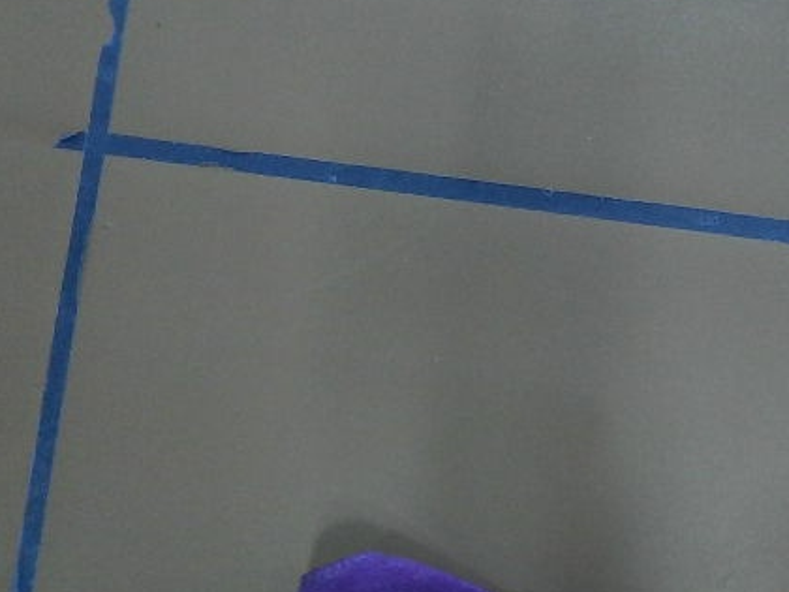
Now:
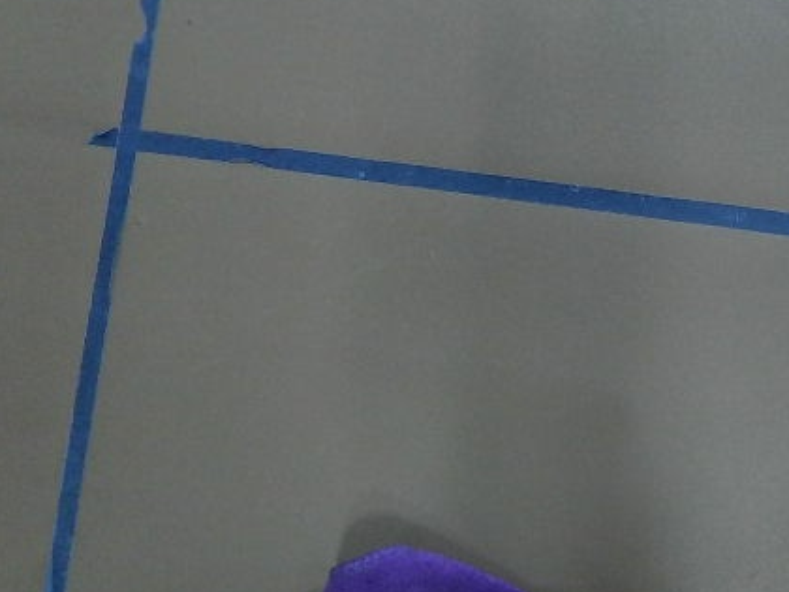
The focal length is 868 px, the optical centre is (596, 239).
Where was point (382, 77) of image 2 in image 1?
[354, 81]
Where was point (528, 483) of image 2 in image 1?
[501, 488]
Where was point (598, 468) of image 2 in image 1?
[571, 473]
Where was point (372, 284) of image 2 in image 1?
[344, 289]
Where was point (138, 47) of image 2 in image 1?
[106, 50]
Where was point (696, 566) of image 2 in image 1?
[668, 570]
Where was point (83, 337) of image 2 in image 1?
[50, 343]
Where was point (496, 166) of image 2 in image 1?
[469, 170]
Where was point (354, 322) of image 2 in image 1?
[325, 327]
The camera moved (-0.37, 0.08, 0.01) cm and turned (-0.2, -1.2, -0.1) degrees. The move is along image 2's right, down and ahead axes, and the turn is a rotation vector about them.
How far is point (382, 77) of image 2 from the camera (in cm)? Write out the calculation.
Same point in image 1: (354, 81)
Lens distortion: small
With the camera's turn undone = (354, 81) rotated by (0.2, 1.2, 0.1) degrees = (374, 78)
Parallax in x = 374 − 382 = -8 px, too small to triangulate
Depth by eye ≈ 39.6 cm
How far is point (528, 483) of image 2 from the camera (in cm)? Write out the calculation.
Same point in image 1: (501, 488)
Lens distortion: small
With the camera's turn undone = (501, 488) rotated by (0.2, 1.2, 0.1) degrees = (519, 484)
Parallax in x = 519 − 528 = -9 px, too small to triangulate
Depth by eye ≈ 38.2 cm
